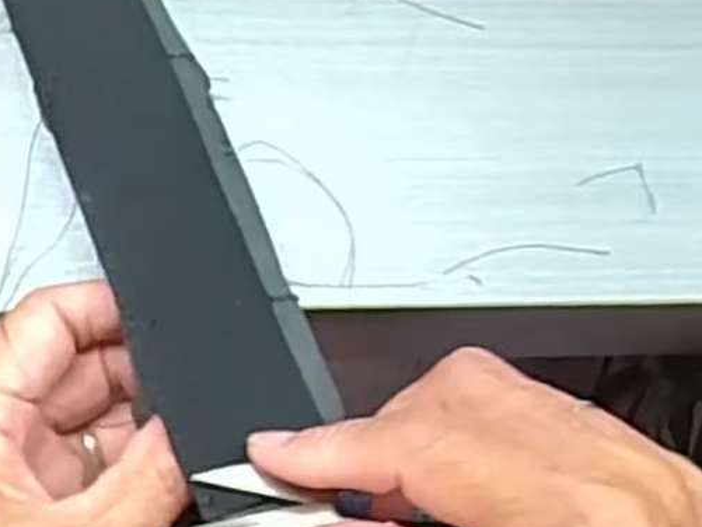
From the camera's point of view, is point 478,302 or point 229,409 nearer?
point 229,409

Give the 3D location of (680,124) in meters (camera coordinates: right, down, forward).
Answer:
(0.103, -0.044, 0.335)

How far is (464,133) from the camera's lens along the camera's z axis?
329 mm

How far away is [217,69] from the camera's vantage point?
32.1cm

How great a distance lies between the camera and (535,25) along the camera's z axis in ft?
1.109

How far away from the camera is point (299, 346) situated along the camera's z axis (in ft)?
0.900

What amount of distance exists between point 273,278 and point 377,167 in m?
0.060

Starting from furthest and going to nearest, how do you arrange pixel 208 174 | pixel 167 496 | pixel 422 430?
pixel 208 174 > pixel 167 496 > pixel 422 430

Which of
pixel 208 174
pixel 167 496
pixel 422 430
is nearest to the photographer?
pixel 422 430

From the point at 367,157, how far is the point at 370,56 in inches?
1.29

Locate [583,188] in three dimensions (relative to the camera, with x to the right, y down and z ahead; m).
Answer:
(0.072, -0.023, 0.328)

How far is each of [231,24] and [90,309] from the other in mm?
106

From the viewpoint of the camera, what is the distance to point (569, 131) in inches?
13.07

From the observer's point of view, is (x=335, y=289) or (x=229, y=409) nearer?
(x=229, y=409)

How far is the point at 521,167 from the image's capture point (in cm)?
32.8

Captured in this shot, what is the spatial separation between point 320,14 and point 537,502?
0.182 metres

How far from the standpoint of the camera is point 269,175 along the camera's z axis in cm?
31.7

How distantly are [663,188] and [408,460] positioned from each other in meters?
0.153

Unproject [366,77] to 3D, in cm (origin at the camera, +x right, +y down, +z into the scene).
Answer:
(0.5, -5.7, 33.0)

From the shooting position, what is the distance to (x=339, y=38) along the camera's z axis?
1.088ft

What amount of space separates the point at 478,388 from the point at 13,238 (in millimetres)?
144

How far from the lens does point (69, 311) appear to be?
0.267 m
